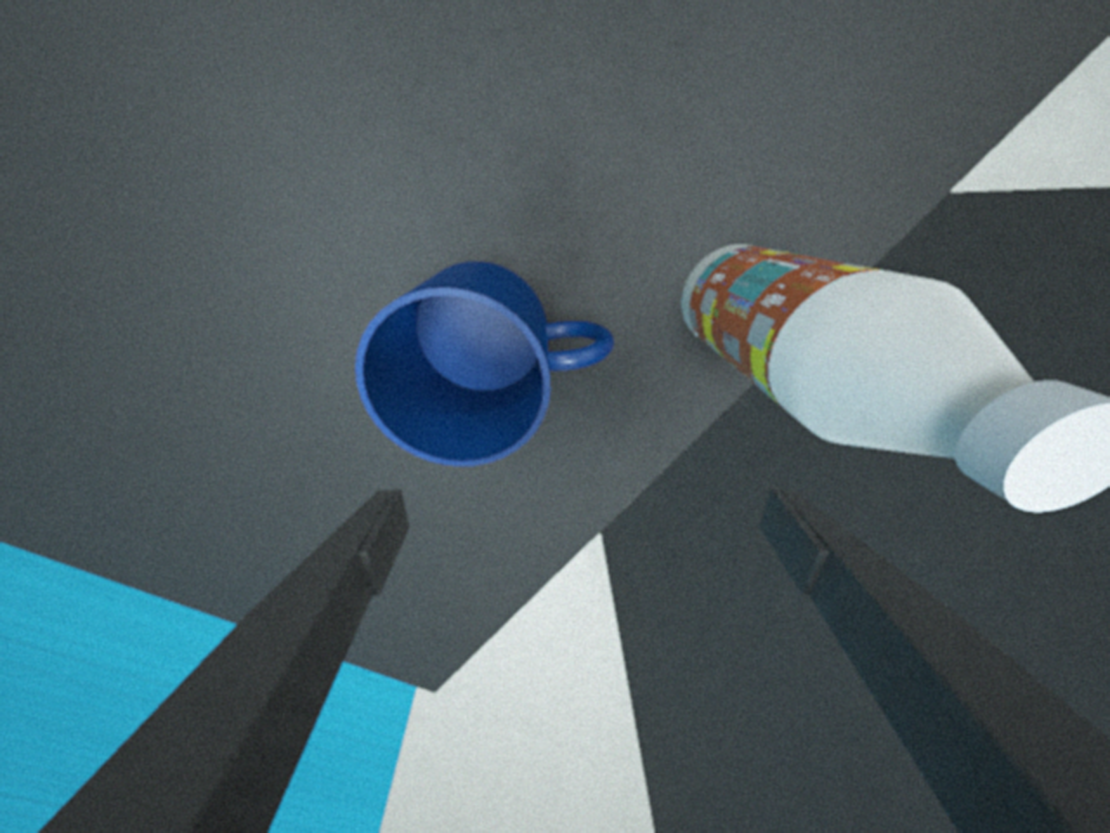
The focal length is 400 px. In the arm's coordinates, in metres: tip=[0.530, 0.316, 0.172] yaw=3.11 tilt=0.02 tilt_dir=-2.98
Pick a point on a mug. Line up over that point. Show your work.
Mug: pixel (467, 365)
Going straight down, the gripper lands at: (560, 334)
Gap right in the image ~ -0.064 m
Gap up in the image ~ -0.020 m
Image right, in the arm's axes = (cos(yaw), sin(yaw)) = (cos(3.11), sin(3.11)) = (-1.000, 0.032)
Image up, in the arm's axes = (-sin(yaw), cos(yaw)) = (-0.032, -1.000)
Move = gap right * image right + gap up * image up = -0.064 * (-1.000, 0.032) + (-0.020) * (-0.032, -1.000) = (0.065, 0.018) m
Goal = tip + move = (0.530, 0.316) + (0.065, 0.018) = (0.595, 0.334) m
Distance to move = sqrt(0.065**2 + 0.018**2) = 0.067 m
Lined up before the move (within 0.02 m)? 0.067 >= 0.02, so no
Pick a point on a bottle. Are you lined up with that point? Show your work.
Bottle: pixel (899, 370)
Going straight down, the gripper lands at: (560, 334)
Gap right in the image ~ 0.095 m
Gap up in the image ~ 0.036 m, ignoring height (the point only appears below the landing spot because of the viewpoint)
Image right, in the arm's axes = (cos(yaw), sin(yaw)) = (cos(3.11), sin(3.11)) = (-1.000, 0.032)
Image up, in the arm's axes = (-sin(yaw), cos(yaw)) = (-0.032, -1.000)
Move = gap right * image right + gap up * image up = 0.095 * (-1.000, 0.032) + 0.036 * (-0.032, -1.000) = (-0.096, -0.033) m
Goal = tip + move = (0.530, 0.316) + (-0.096, -0.033) = (0.434, 0.283) m
Distance to move = sqrt((-0.096)**2 + (-0.033)**2) = 0.102 m
Lined up (within 0.02 m)? 0.102 >= 0.02, so no
